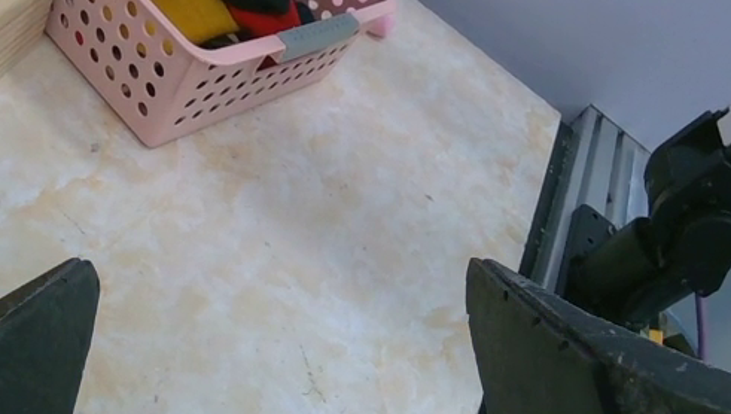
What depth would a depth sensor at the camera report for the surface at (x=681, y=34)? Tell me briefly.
That's 70.8 centimeters.
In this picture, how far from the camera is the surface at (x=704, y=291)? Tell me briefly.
The surface at (x=704, y=291) sits about 44.8 centimeters away.
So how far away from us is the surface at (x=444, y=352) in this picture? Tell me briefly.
Its depth is about 40.0 centimeters.
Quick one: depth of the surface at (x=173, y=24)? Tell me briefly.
It's 34.0 centimeters away.
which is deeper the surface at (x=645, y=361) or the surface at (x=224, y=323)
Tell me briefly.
It would be the surface at (x=224, y=323).
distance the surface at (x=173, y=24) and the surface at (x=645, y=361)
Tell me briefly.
Roughly 30.9 centimeters in a straight line.
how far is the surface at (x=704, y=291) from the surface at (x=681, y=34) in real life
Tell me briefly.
About 36.4 centimeters.
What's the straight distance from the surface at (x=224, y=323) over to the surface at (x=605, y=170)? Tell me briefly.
Estimated: 48.6 centimeters.
